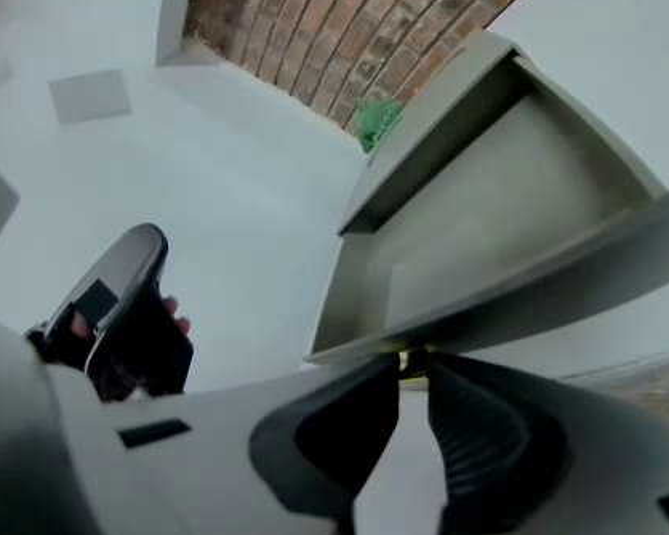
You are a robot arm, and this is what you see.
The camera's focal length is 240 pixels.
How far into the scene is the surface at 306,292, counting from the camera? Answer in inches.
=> About 23.7 in
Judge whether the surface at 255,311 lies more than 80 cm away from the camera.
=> No
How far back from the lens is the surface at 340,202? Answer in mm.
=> About 580 mm
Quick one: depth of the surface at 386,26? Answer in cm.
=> About 36.6 cm
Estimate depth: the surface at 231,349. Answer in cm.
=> About 50.4 cm
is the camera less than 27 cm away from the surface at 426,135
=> Yes
